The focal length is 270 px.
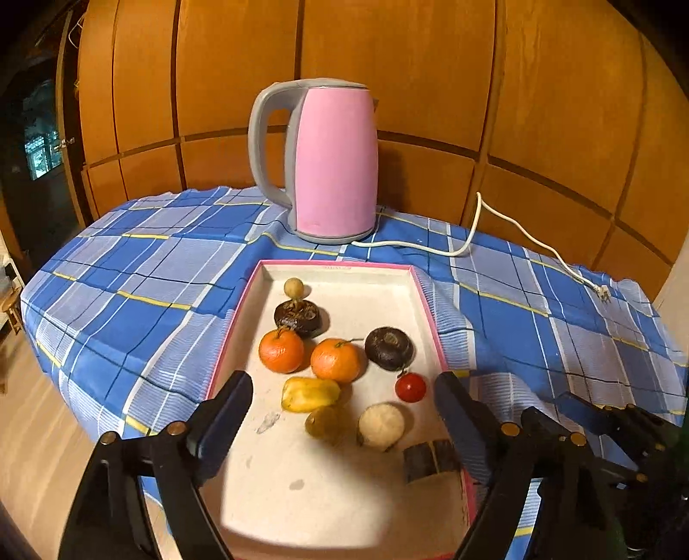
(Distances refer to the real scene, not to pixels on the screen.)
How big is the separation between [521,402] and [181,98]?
2.940 ft

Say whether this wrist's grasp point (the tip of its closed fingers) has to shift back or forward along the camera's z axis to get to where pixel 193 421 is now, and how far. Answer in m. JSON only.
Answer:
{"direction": "back", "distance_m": 0.061}

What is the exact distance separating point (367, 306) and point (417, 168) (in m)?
0.339

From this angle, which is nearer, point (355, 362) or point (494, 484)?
point (494, 484)

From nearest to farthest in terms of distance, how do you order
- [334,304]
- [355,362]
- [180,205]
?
1. [355,362]
2. [334,304]
3. [180,205]

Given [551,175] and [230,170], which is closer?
[551,175]

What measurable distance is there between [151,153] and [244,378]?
0.878 m

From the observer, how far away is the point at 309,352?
24.4 centimetres

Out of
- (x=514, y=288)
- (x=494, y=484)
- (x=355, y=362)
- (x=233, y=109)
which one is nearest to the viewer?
(x=494, y=484)

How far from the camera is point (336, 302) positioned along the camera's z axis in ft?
0.979

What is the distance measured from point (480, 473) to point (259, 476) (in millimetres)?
158

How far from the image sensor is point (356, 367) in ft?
0.687

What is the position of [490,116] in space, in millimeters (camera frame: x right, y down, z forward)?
(276, -343, 346)

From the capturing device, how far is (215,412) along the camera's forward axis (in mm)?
76

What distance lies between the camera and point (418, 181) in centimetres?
47.8

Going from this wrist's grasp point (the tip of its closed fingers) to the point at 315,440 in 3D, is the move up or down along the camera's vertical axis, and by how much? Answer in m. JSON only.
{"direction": "down", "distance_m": 0.072}

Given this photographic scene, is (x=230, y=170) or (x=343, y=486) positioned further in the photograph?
(x=230, y=170)

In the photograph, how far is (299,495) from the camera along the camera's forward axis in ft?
0.484

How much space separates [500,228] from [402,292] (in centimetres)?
34.0

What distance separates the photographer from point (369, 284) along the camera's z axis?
318mm

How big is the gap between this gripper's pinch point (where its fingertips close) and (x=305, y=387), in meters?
0.067

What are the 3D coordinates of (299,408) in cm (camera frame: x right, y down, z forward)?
(-3.1, 8.0, 18.3)

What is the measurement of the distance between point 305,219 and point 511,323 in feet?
1.059

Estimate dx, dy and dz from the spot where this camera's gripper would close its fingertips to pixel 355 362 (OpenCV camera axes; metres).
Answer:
(0.011, 0.015, 0.079)

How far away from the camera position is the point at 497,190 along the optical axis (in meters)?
0.437

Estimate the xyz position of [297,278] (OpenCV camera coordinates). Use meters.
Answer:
(-0.054, -0.026, 0.318)

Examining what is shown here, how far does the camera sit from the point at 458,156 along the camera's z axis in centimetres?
42.1
